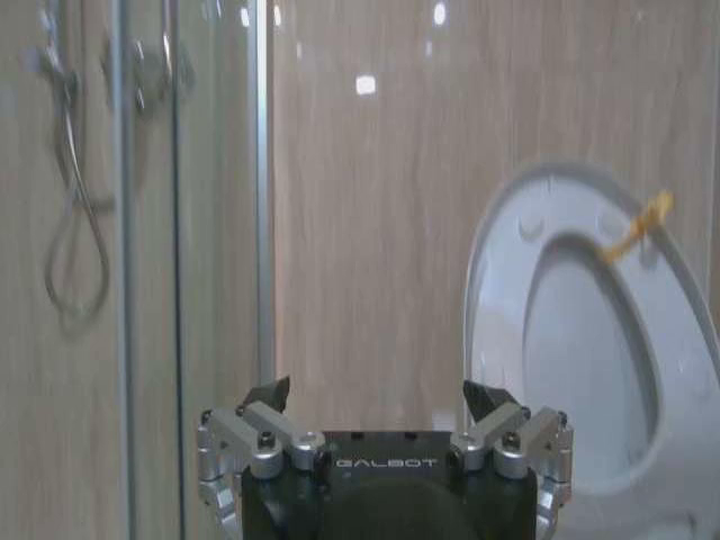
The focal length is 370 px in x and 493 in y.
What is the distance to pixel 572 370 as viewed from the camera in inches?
24.73

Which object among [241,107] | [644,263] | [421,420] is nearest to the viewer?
[644,263]

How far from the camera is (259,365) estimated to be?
91.5cm

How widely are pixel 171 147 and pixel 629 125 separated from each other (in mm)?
1015

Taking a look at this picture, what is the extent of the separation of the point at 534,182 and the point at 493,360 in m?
0.267

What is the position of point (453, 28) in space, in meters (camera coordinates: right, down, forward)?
(0.224, -0.458, 0.900)

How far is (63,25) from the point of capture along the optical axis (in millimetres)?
954

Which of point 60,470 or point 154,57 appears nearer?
point 154,57

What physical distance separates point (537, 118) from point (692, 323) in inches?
19.22

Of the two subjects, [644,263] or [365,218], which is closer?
[644,263]

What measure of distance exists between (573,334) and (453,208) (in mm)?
376

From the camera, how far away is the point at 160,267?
55.0 centimetres

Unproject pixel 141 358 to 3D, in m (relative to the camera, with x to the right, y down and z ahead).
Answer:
(-0.313, 0.087, 0.518)

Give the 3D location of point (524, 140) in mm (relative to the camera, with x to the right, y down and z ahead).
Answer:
(401, -253, 906)

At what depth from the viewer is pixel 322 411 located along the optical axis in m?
0.940

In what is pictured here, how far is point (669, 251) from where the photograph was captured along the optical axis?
1.956ft

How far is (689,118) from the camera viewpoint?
34.92 inches

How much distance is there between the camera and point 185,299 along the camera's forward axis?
1.924ft

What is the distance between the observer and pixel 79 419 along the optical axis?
975 millimetres

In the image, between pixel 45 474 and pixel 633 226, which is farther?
pixel 45 474

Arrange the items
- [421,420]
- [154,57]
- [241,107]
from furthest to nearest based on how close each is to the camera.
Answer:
[421,420], [241,107], [154,57]

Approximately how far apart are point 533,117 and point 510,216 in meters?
0.369

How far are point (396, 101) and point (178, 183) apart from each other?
544mm
